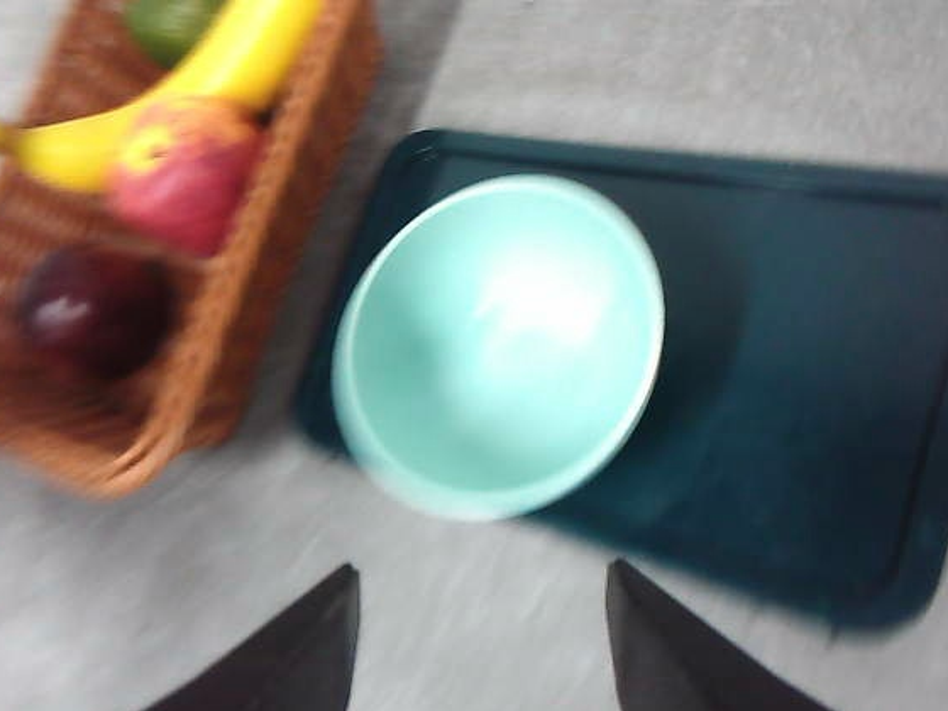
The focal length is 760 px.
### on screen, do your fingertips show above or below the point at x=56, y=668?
above

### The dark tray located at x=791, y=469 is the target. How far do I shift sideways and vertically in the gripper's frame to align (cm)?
11.0 right, then 4.7 down

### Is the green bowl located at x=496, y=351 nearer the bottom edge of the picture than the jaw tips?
no

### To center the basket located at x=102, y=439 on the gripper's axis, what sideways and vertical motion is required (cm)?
17.4 left, then 7.1 down

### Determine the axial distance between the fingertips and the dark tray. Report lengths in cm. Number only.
14.0

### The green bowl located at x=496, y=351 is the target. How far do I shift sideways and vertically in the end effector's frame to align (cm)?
0.7 right, then 2.5 down

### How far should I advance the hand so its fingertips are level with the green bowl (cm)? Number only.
20.8

